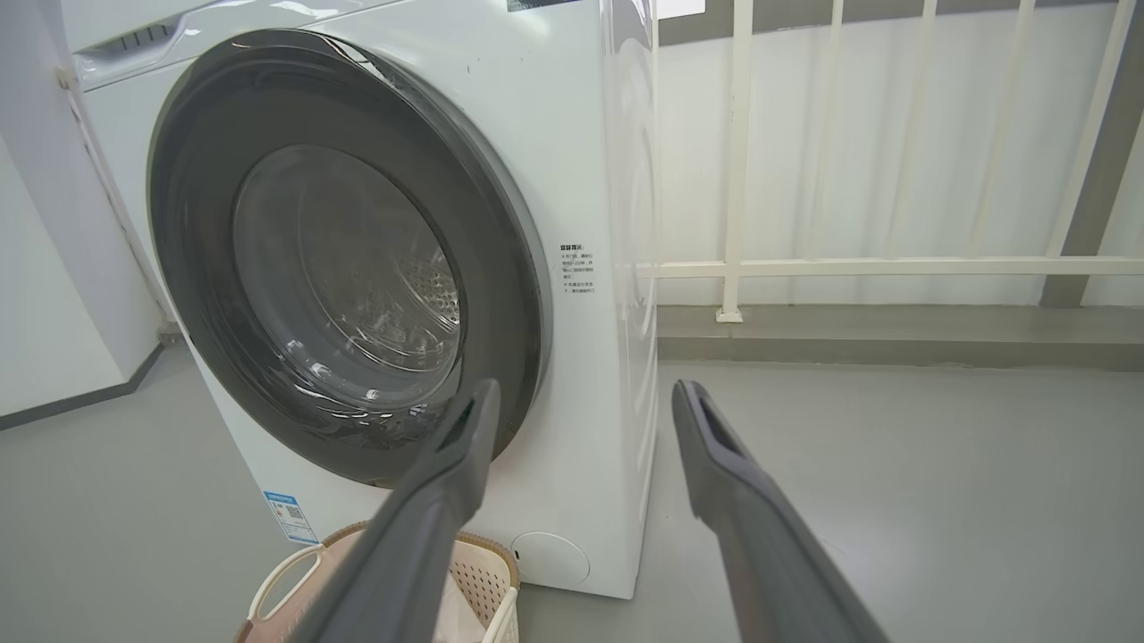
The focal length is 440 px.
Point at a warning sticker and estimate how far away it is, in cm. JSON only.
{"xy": [577, 271], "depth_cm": 41.5}
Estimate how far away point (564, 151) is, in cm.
37.6
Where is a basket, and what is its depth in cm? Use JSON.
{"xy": [483, 568], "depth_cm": 53.9}
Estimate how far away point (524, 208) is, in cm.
39.4
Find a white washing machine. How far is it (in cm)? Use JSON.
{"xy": [379, 154], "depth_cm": 39.3}
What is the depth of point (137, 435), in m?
1.17
